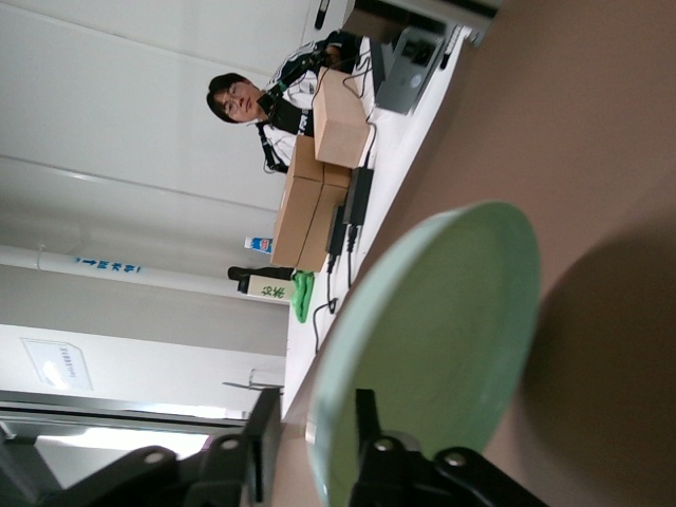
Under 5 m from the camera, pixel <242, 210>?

yes

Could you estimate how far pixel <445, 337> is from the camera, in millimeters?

The depth is 210 mm.

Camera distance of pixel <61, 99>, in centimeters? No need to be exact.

I'd estimate 225 cm.

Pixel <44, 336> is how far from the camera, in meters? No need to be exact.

About 2.46 m.

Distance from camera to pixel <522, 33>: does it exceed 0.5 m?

no

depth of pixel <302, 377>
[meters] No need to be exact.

About 1.01 m from the camera.

